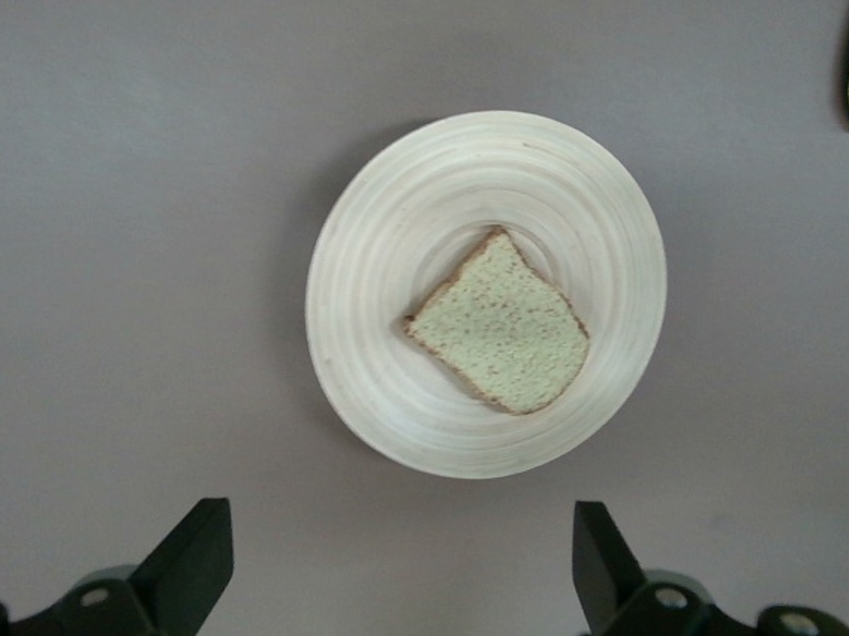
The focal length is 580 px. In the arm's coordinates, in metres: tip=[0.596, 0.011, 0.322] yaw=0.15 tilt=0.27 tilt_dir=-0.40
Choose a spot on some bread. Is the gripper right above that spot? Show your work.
Bread: pixel (496, 320)
Spot straight below the gripper: (334, 312)
Error right in the image ≈ 0.132 m
Error up in the image ≈ -0.018 m
Image right, in the arm's axes = (cos(yaw), sin(yaw)) = (cos(0.15), sin(0.15)) = (0.989, 0.149)
Image up, in the arm's axes = (-sin(yaw), cos(yaw)) = (-0.149, 0.989)
Move = error right × image right + error up × image up = 0.132 × (0.989, 0.149) + (-0.018) × (-0.149, 0.989) = (0.133, 0.002) m
Goal = tip + move = (0.596, 0.011) + (0.133, 0.002) = (0.729, 0.013) m
Length of the move = √(0.133² + 0.002²) = 0.133 m
Lined up (within 0.02 m)? 0.133 ≥ 0.02, so no
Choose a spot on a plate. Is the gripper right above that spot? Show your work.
Plate: pixel (469, 174)
Spot straight below the gripper: (334, 312)
Error right in the image ≈ 0.110 m
Error up in the image ≈ 0.102 m
Image right, in the arm's axes = (cos(yaw), sin(yaw)) = (cos(0.15), sin(0.15)) = (0.989, 0.149)
Image up, in the arm's axes = (-sin(yaw), cos(yaw)) = (-0.149, 0.989)
Move = error right × image right + error up × image up = 0.110 × (0.989, 0.149) + 0.102 × (-0.149, 0.989) = (0.094, 0.117) m
Goal = tip + move = (0.596, 0.011) + (0.094, 0.117) = (0.690, 0.128) m
Length of the move = √(0.094² + 0.117²) = 0.150 m
Lined up (within 0.02 m)? 0.150 ≥ 0.02, so no
